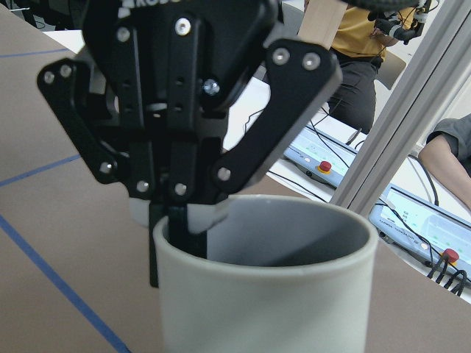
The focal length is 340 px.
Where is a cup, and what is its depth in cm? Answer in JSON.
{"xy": [257, 295], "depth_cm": 11.3}
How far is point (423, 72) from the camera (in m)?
0.428
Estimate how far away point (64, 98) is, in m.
0.146
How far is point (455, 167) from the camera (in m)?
1.046
